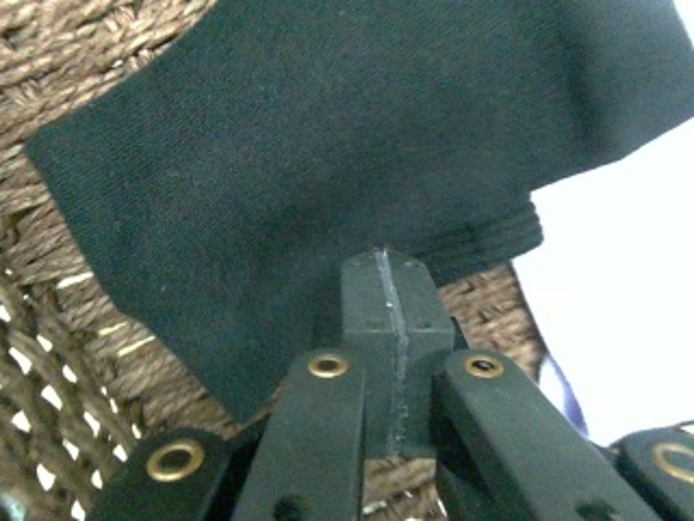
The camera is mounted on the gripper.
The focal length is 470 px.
Operator: The spot at (634, 24) — depth?
Robot: 9.8 centimetres.
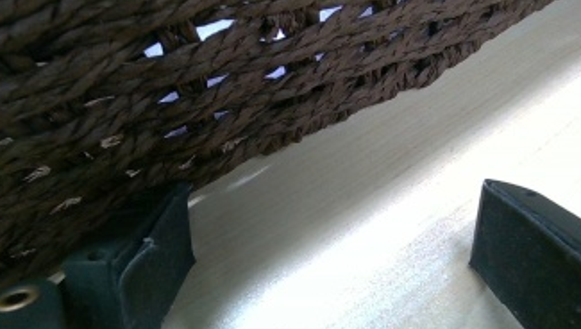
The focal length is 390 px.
Operator: The spot at (372, 11) — depth?
Robot: 10.1 centimetres.
